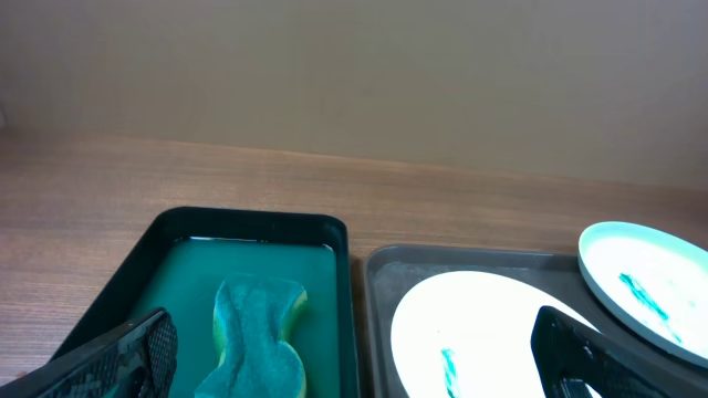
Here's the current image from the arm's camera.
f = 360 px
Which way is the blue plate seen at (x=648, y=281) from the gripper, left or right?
To bring the tool in line with the blue plate seen at (x=648, y=281), nudge it right.
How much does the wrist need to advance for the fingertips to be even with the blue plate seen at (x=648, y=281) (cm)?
Only counting the approach direction, the blue plate seen at (x=648, y=281) is forward of the fingertip plane by 23.5 cm.
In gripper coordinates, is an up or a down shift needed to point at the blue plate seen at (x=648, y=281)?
In the gripper frame, the vertical direction toward the blue plate seen at (x=648, y=281) is down.
